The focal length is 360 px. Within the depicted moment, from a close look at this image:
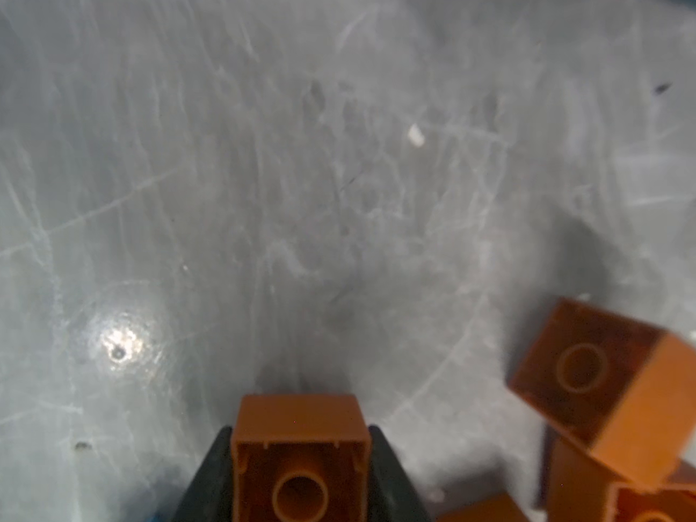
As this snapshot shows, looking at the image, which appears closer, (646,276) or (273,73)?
(273,73)

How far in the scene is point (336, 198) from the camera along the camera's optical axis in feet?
0.341

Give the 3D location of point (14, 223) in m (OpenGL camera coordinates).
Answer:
(-0.093, 0.010, -0.089)

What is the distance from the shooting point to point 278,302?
0.344 feet

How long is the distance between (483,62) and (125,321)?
0.125m

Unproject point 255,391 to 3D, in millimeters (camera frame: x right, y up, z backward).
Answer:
(-28, -36, -107)

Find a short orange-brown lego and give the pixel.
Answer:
[301, 479]

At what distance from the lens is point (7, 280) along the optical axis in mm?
91

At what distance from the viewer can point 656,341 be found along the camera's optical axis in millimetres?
93

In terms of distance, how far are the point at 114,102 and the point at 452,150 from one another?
0.096 metres

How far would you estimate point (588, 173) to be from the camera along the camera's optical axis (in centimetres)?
11.6

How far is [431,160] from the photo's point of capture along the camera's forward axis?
107 millimetres

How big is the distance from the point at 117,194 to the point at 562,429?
0.130 m

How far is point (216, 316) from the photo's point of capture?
102mm

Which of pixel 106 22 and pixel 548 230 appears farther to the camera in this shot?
pixel 548 230

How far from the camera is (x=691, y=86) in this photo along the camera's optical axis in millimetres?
118

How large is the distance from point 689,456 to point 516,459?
0.191 ft
